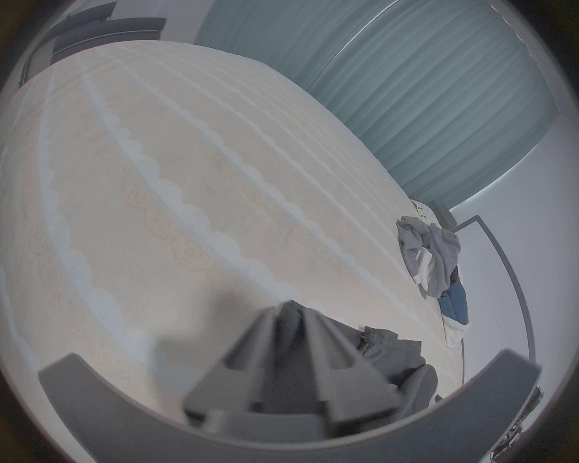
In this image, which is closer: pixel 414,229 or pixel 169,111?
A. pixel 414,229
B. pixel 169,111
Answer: B
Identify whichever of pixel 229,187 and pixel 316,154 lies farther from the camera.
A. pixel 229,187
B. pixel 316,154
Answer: B
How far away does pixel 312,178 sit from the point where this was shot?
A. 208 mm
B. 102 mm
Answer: A
